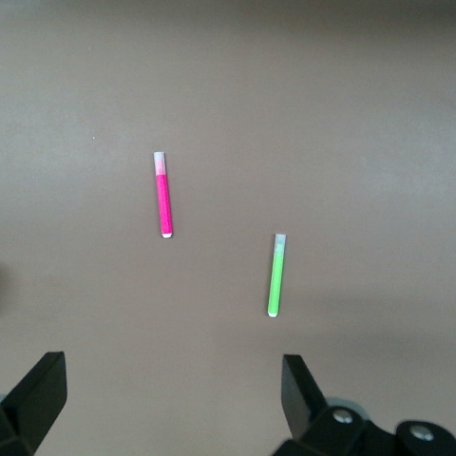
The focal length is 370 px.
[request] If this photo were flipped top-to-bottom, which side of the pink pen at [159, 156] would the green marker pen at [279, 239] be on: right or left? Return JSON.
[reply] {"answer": "right"}
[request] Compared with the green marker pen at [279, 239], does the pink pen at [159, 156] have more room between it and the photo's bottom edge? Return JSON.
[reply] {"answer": "yes"}
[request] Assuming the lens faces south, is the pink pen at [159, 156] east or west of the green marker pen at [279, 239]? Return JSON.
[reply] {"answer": "east"}
